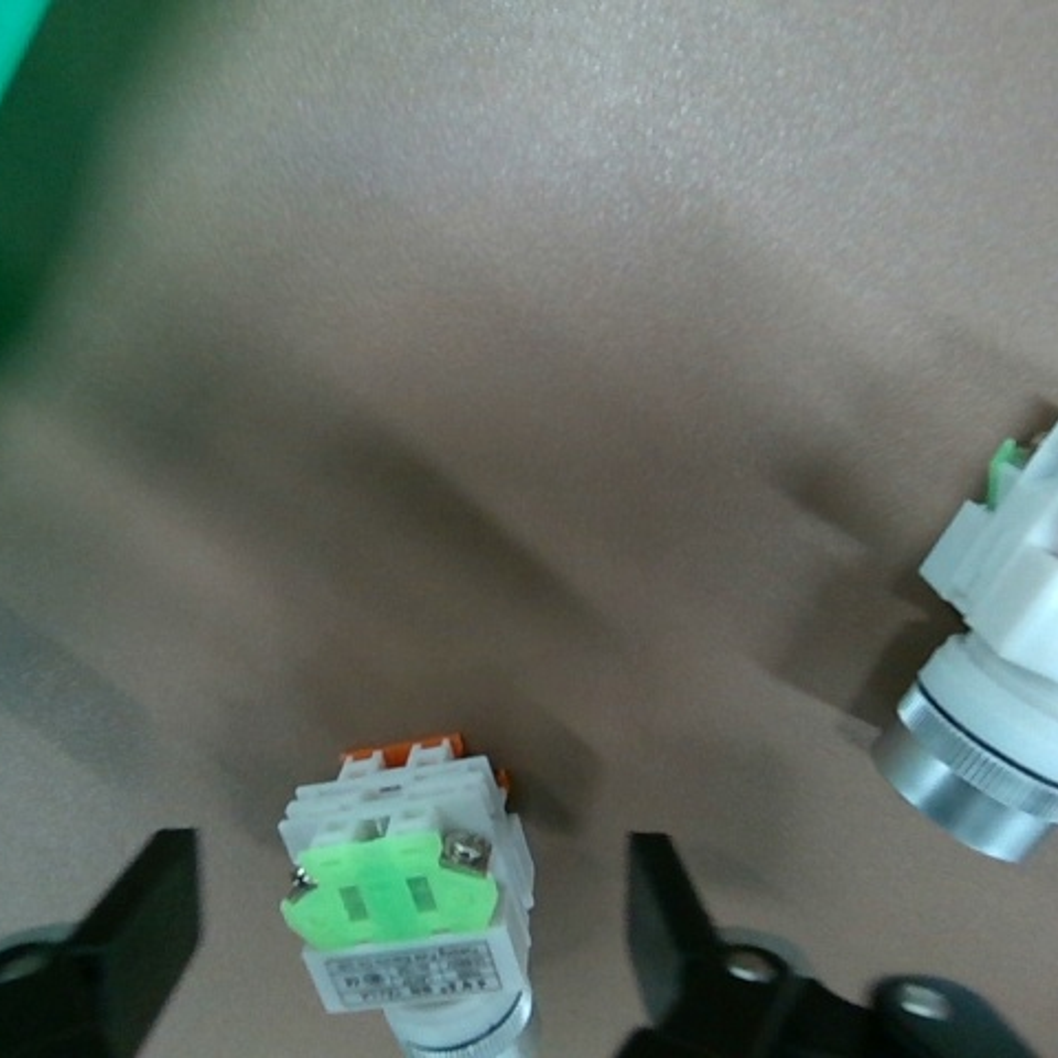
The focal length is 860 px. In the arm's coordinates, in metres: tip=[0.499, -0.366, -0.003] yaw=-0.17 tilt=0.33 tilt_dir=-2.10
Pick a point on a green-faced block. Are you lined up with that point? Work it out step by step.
Green-faced block: at (404, 922)
Going straight down, the gripper lands at: (413, 861)
Gap right in the picture ≈ 0.002 m
Gap up in the picture ≈ 0.002 m
Picture right, in the arm's axes = (cos(yaw), sin(yaw)) = (cos(-0.17), sin(-0.17)) = (0.986, -0.169)
Picture up, in the arm's axes = (-sin(yaw), cos(yaw)) = (0.169, 0.986)
Move = gap right × picture right + gap up × picture up = 0.002 × (0.986, -0.169) + 0.002 × (0.169, 0.986) = (0.002, 0.002) m
Target = tip + move = (0.499, -0.366) + (0.002, 0.002) = (0.501, -0.364) m
Length of the move = √(0.002² + 0.002²) = 0.003 m
Lined up (within 0.02 m)? 0.003 < 0.02, so yes
